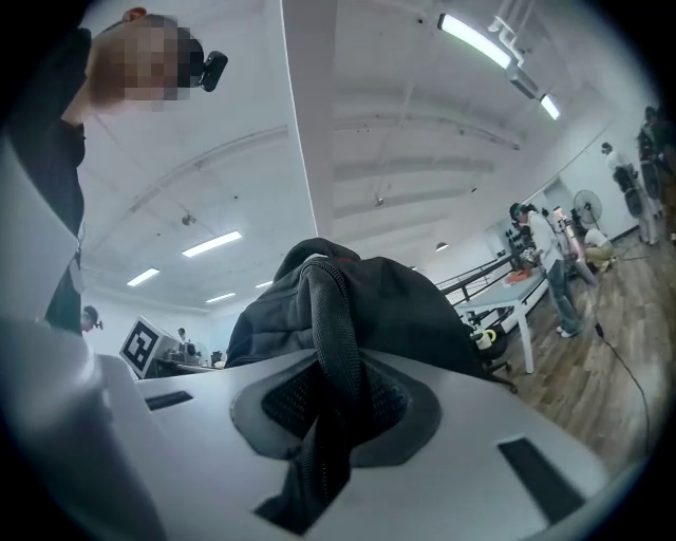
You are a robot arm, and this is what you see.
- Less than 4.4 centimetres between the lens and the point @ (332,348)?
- nope
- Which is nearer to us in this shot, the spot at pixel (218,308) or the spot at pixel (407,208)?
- the spot at pixel (407,208)
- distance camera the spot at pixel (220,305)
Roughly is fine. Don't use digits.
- five hundred ninety-six centimetres
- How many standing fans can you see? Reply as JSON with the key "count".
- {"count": 1}
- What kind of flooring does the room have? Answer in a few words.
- Wood-look plank flooring.
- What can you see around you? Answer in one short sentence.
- I can see a dark fabric item with a strap, several people, a white table, a standing fan, a black-and-white marker and ceiling lights.
